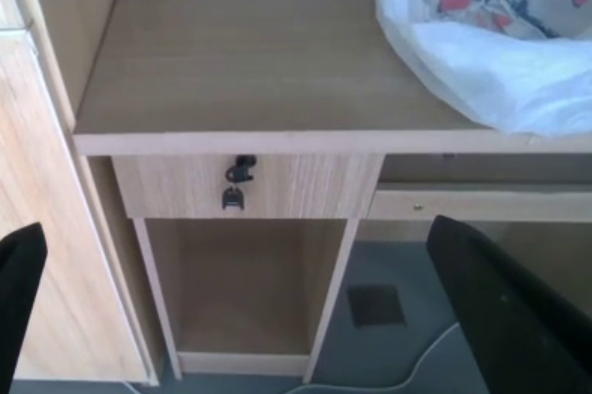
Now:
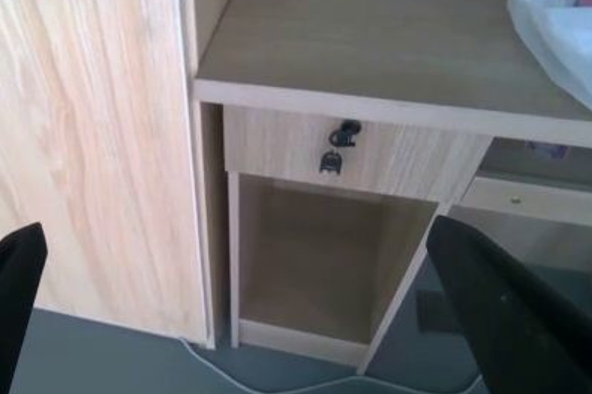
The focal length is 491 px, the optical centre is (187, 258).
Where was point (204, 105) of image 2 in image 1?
[91, 159]
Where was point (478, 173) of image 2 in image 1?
[378, 186]
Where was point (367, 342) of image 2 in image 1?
[309, 351]
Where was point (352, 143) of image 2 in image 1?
[250, 176]
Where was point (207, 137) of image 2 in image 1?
[101, 188]
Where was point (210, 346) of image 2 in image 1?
[154, 383]
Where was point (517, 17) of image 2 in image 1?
[388, 32]
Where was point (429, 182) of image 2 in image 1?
[333, 201]
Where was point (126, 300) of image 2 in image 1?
[54, 356]
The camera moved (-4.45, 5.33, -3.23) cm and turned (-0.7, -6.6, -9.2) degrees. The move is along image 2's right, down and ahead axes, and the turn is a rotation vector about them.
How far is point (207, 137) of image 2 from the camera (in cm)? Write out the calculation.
In image 1: (101, 188)
Lens distortion: small
Corrected for the turn = (101, 188) rotated by (0.7, 6.6, 9.2) degrees = (171, 175)
Parallax in y = 175 - 137 = 38 px
Pixels from centre = 175 - 258 = -83 px
Depth = (focal length * move down - pixels from centre * move ahead) / parallax = (491 * 5.33 - (-83) * (-3.23)) / 38 = (2617.03 - 268.09) / 38 = 2348.94 / 38 = 61.8 cm
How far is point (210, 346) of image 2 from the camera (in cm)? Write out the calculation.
In image 1: (154, 383)
Lens distortion: small
Corrected for the turn = (154, 383) rotated by (0.7, 6.6, 9.2) degrees = (191, 374)
Parallax in y = 374 - 346 = 28 px
Pixels from centre = 374 - 258 = 116 px
Depth = (focal length * move down - pixels from centre * move ahead) / parallax = (491 * 5.33 - 116 * (-3.23)) / 28 = (2617.03 - (-374.68)) / 28 = 2991.71 / 28 = 106.8 cm
